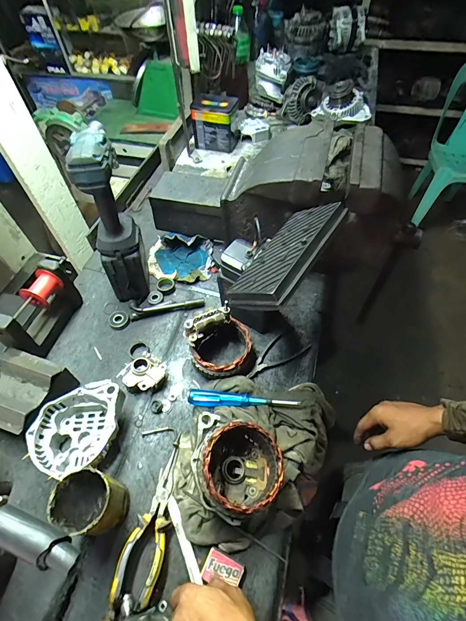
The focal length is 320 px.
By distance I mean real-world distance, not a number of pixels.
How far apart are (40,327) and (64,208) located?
0.39 meters

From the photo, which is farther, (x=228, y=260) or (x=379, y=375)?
(x=379, y=375)

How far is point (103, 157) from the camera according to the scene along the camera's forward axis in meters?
0.47

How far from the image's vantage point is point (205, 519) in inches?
19.06

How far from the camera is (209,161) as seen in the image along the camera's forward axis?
102.5cm

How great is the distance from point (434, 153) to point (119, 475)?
2363 mm

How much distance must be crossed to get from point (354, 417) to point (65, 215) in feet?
4.56

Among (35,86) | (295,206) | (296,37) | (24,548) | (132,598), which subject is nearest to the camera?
(24,548)

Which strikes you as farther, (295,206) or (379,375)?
(379,375)

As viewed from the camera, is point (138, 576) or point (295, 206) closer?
point (138, 576)

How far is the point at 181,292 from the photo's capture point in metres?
0.75

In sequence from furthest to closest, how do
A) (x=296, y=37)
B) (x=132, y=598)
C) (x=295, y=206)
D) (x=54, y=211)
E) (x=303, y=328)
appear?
(x=296, y=37) > (x=54, y=211) > (x=303, y=328) > (x=295, y=206) > (x=132, y=598)

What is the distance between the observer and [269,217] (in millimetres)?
640

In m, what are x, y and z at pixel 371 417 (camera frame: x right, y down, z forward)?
(0.240, 0.186, 0.554)

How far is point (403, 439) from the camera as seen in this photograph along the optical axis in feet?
1.66

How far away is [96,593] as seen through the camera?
1.454ft

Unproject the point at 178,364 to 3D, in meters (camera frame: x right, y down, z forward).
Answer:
(-0.111, 0.109, 0.643)

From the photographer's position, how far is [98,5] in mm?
1304

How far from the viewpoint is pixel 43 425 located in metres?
0.52

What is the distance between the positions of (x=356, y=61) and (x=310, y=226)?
4.787 ft

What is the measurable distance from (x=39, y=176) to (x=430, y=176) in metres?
2.22

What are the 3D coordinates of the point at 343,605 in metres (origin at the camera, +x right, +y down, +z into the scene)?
(0.134, 0.359, 0.387)

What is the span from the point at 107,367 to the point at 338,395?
1173 mm
